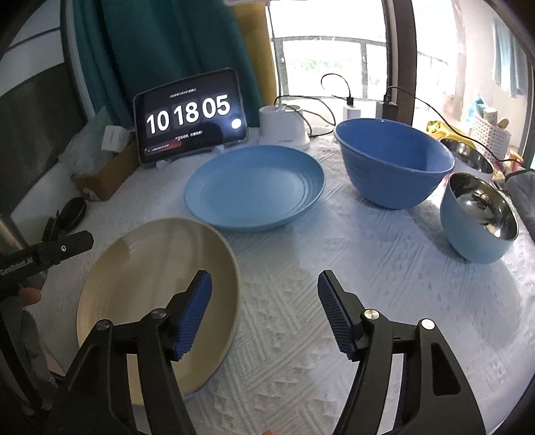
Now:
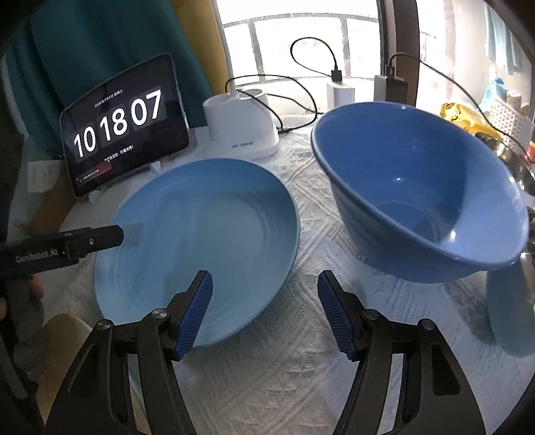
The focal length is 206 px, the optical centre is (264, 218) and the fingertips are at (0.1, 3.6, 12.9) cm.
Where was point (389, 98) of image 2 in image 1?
[384, 117]
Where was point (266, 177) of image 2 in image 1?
[305, 158]
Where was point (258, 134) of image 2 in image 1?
[296, 135]
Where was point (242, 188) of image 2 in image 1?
[289, 162]
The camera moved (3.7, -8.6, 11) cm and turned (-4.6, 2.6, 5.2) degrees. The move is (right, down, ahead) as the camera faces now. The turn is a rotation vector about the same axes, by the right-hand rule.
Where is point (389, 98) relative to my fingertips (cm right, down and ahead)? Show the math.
In image 1: (384, 117)
Lens distortion: too large to triangulate
Depth by eye ≈ 20.3 cm
Right of the camera ≈ 16.6 cm
Down from the camera ≈ -15.9 cm
Offset = (right, down, depth) - fingertips = (16.6, -15.9, 20.3) - (0.1, 3.6, 12.9) = (16.5, -19.5, 7.4) cm
Is that point where the fingertips would close? no
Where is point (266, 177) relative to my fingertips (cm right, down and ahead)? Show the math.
In image 1: (305, 158)
Lens distortion: too large to triangulate
Depth by eye ≈ 18.3 cm
Right of the camera = (x - centre x) * depth / focal length = (266 - 264) * 18.3 / 206 = 0.2 cm
Down from the camera = (y - centre y) * depth / focal length = (177 - 218) * 18.3 / 206 = -3.6 cm
Offset = (right, down, depth) - fingertips = (0.2, -3.6, 18.3) - (0.1, 3.6, 12.9) = (0.1, -7.2, 5.4) cm
Is that point where the fingertips would close? no
